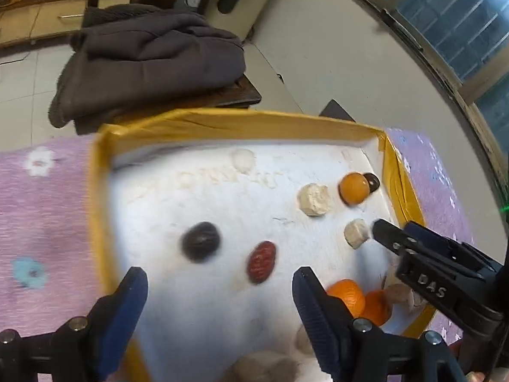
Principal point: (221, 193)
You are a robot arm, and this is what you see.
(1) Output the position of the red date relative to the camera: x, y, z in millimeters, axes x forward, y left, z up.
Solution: [171, -29, -38]
